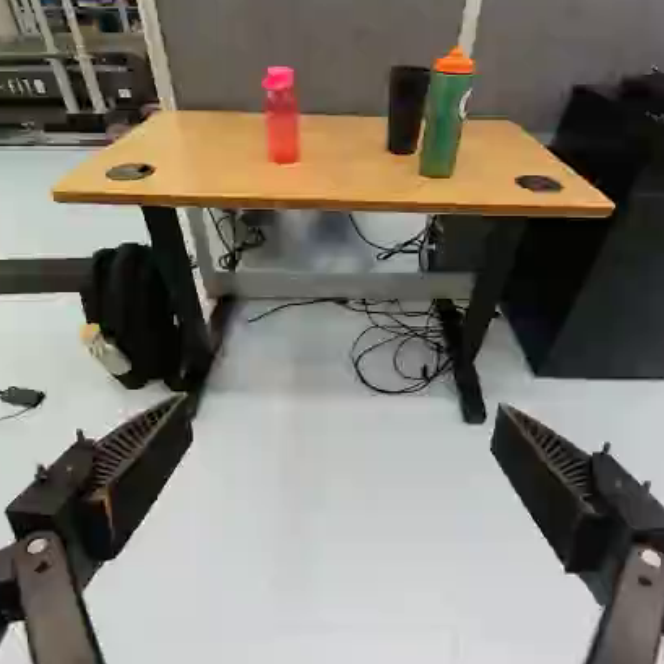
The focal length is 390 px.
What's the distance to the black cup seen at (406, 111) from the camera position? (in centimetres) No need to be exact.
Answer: 83 cm or so.
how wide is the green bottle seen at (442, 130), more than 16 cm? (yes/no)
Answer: No.
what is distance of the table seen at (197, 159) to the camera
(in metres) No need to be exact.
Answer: I'd say 0.85 m.
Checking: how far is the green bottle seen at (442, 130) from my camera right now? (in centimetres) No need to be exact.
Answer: 73 cm, roughly.
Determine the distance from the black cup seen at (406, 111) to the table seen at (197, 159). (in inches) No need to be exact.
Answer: My estimate is 18 in.
